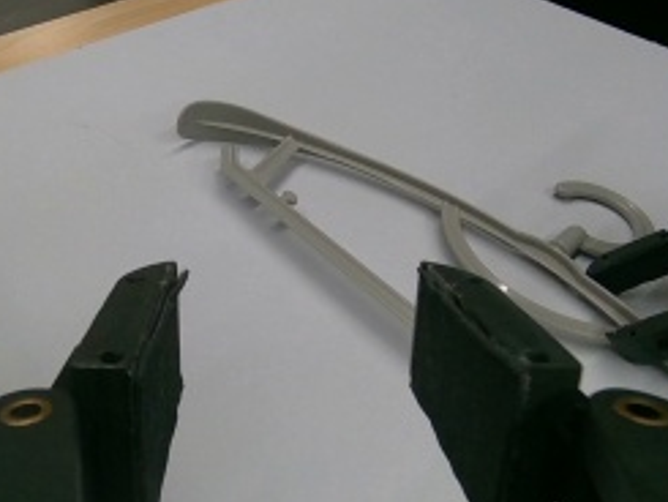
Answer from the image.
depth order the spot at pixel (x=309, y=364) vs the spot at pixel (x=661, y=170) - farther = The spot at pixel (x=661, y=170).
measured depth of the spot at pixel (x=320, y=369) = 0.271 m.
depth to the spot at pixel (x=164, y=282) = 0.091 m.
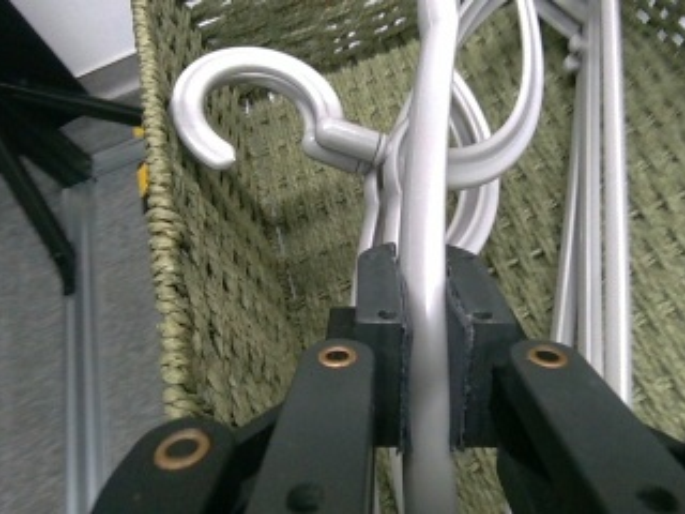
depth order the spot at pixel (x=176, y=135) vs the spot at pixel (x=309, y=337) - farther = The spot at pixel (x=309, y=337).
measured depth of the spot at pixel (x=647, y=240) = 0.208 m.
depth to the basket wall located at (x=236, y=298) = 0.163 m.
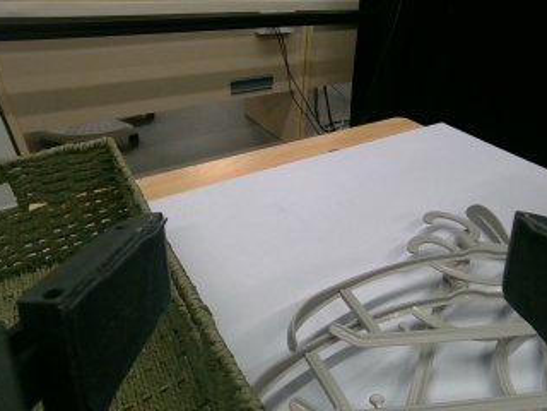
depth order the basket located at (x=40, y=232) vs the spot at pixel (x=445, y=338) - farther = The basket located at (x=40, y=232).
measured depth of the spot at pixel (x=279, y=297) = 0.352 m.
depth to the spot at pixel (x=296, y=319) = 0.325 m.
